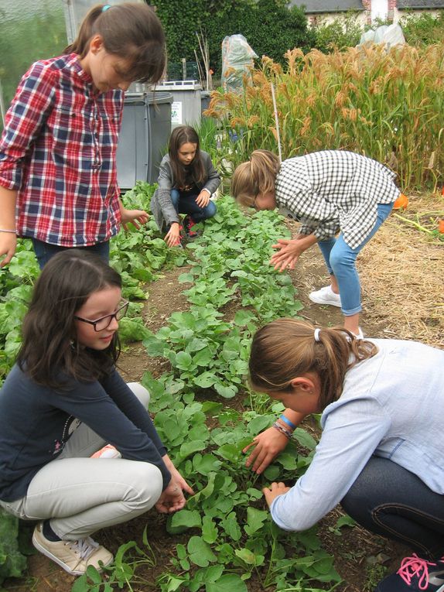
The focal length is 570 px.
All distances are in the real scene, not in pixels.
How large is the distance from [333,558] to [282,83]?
493 centimetres

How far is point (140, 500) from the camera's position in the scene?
162 cm

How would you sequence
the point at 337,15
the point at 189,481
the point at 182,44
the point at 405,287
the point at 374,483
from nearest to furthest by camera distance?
the point at 374,483
the point at 189,481
the point at 405,287
the point at 182,44
the point at 337,15

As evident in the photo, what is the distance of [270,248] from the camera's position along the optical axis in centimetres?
399

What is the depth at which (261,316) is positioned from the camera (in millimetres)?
2986

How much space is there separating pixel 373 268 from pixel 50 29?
325 cm

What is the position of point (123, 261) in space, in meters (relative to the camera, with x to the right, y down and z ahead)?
(-0.66, -0.23, 3.81)

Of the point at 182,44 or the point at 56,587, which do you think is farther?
the point at 182,44

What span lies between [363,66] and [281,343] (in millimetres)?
4771

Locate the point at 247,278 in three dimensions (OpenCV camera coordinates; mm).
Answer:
(143, -101, 3256)

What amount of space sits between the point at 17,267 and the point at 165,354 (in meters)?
1.17

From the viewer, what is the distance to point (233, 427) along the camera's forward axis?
2203 mm

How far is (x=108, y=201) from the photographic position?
2.16 metres

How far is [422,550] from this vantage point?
1638 mm

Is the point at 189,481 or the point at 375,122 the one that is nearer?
the point at 189,481

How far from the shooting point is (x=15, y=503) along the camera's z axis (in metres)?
1.63

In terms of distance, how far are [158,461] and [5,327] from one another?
1.37m

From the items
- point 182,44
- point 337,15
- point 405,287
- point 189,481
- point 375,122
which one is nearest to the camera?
point 189,481

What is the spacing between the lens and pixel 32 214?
1.96 m

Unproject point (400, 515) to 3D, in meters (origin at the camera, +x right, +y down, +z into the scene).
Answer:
(0.49, 0.60, 1.57)

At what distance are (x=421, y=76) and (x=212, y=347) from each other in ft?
13.3

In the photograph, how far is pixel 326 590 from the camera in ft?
5.38

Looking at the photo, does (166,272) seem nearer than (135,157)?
Yes
